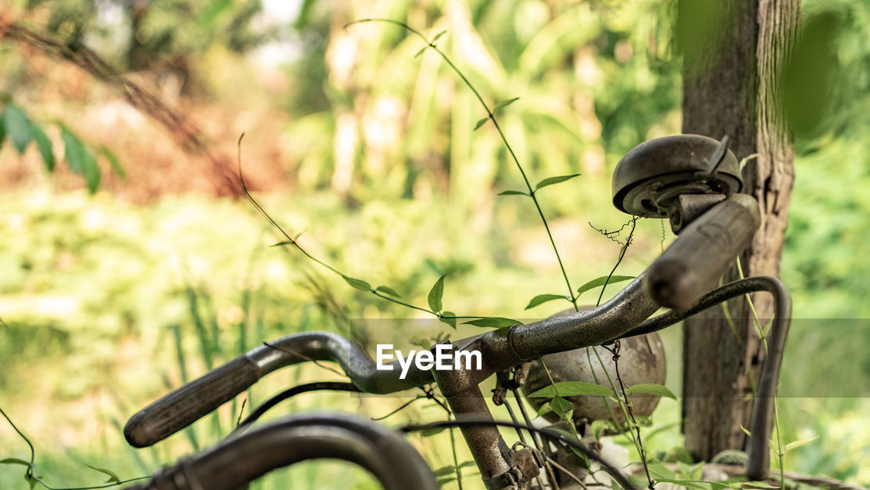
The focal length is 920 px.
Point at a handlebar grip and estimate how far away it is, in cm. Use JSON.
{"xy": [191, 401], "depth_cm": 72.0}
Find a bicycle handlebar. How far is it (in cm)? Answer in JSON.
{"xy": [494, 350], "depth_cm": 72.9}
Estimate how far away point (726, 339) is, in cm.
121.0
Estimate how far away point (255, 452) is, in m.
0.529
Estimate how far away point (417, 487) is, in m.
0.489
